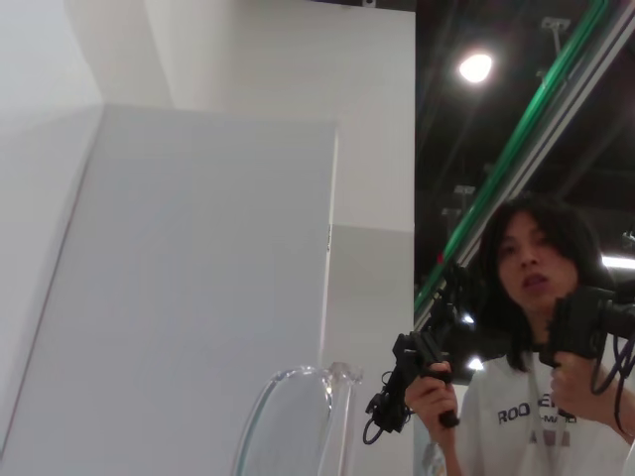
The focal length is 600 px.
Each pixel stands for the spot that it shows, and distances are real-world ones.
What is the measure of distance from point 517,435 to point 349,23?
200.7cm

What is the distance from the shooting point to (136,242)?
89.9cm

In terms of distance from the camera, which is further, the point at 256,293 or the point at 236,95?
the point at 236,95

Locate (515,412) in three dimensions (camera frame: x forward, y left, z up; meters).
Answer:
(1.015, -0.340, -0.284)

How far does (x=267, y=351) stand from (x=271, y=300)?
0.07m

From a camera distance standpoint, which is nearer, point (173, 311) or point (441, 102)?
point (173, 311)

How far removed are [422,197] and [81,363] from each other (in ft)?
15.07

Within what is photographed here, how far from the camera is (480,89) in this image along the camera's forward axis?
4.04 metres

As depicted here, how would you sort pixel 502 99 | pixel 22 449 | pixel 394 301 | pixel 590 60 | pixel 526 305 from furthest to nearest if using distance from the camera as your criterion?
pixel 502 99
pixel 590 60
pixel 394 301
pixel 526 305
pixel 22 449

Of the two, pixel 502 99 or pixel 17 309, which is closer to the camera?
pixel 17 309

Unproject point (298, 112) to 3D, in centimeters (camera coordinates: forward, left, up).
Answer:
(232.7, 5.1, 49.9)

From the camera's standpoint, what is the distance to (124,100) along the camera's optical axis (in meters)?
1.20

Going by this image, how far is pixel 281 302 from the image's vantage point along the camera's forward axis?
2.814 feet

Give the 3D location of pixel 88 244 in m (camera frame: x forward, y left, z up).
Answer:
(0.896, 0.328, -0.004)

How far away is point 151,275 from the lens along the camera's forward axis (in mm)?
874

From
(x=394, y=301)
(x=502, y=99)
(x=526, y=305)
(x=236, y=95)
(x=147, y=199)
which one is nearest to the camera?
(x=147, y=199)

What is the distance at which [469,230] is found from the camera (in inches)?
171.69

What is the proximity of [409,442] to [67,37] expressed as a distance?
1.40 m

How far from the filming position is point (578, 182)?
450.1 centimetres

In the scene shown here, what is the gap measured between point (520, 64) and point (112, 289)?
3529mm

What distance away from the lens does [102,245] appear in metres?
0.90

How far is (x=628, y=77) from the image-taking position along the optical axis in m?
3.63

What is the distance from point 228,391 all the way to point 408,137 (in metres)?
1.68
